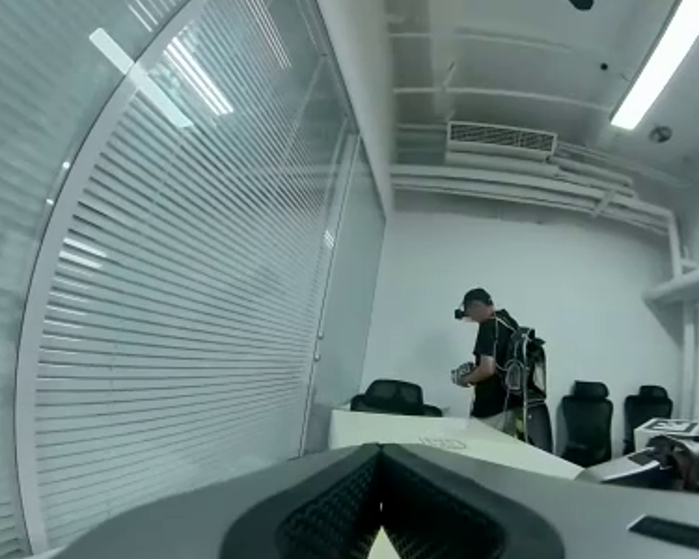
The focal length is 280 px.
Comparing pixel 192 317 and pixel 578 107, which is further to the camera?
pixel 578 107

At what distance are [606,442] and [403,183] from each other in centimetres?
283.2

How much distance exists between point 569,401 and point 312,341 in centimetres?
215.1

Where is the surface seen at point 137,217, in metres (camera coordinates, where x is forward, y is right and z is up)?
(0.452, -0.385, 0.119)

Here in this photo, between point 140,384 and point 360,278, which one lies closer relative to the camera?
point 140,384

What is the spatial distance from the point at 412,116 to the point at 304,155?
1.935m

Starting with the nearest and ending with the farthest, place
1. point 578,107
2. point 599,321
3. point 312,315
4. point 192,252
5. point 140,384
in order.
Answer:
point 140,384 < point 192,252 < point 312,315 < point 578,107 < point 599,321

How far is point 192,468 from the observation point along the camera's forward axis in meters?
0.570

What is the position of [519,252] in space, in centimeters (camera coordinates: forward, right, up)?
(233.2, 154.7, 27.5)

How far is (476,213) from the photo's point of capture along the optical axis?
252.9cm

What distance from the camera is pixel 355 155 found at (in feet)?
4.916

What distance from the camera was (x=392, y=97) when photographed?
6.992ft

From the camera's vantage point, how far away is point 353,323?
1.803 meters

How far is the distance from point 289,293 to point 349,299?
692mm

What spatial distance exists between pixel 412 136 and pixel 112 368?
271.8 centimetres

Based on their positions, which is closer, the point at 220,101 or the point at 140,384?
the point at 140,384

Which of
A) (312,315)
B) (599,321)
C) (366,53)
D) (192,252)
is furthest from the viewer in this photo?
(599,321)

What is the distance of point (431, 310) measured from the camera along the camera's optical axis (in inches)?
90.25

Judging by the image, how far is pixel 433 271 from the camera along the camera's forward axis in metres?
2.398

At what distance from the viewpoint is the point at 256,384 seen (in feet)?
2.788

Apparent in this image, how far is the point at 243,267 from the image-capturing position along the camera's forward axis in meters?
0.767

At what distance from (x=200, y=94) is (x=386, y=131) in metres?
1.823

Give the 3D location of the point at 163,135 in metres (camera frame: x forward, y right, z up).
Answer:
(0.477, -0.362, 0.285)
